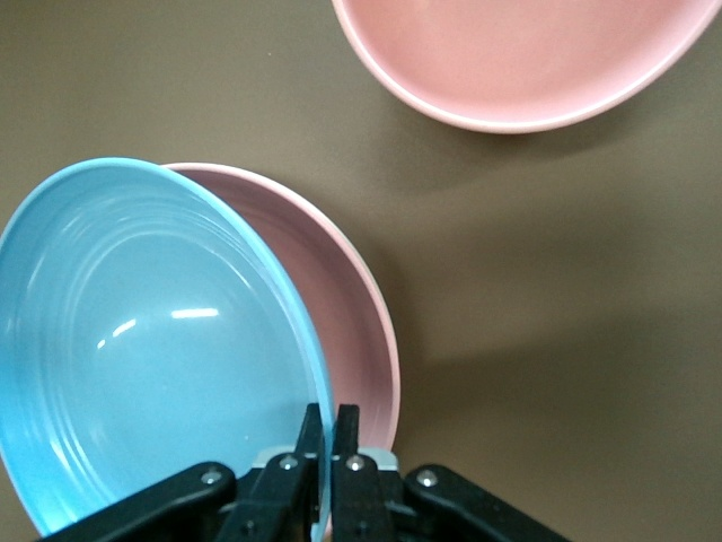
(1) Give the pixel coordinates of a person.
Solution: I can't answer that: there isn't a person in the photo.
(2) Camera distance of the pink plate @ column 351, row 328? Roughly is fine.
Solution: Around 22 cm.
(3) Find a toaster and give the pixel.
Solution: I don't see the toaster anywhere in the frame.
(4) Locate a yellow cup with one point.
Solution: I'd need a view that shows the yellow cup, and this one doesn't.
